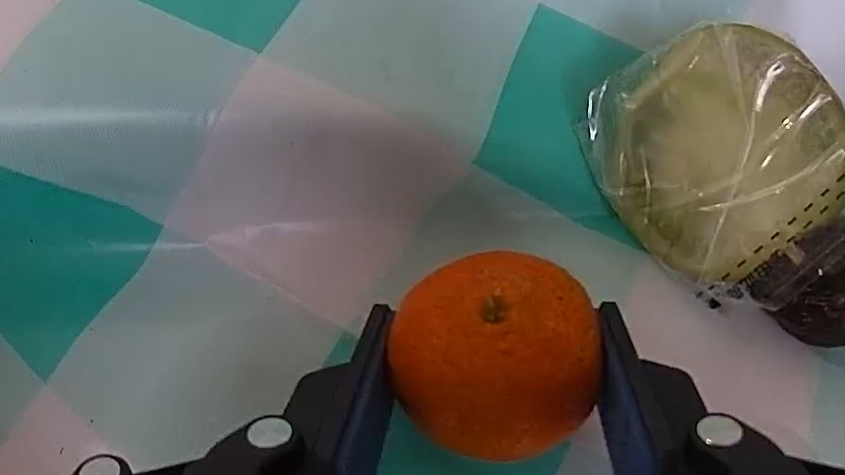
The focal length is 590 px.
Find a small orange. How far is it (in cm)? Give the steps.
Location: (492, 340)
Edges: (388, 356), (600, 356)
Span in the image = 600 - 388 = 212 px
Actual span ≈ 3.8 cm
Distance = focal length · actual span / span in the image = 590 · 3.8 / 212 = 10.6 cm
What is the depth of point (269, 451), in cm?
7.3
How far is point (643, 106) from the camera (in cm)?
13.8
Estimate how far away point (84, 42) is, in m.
0.112
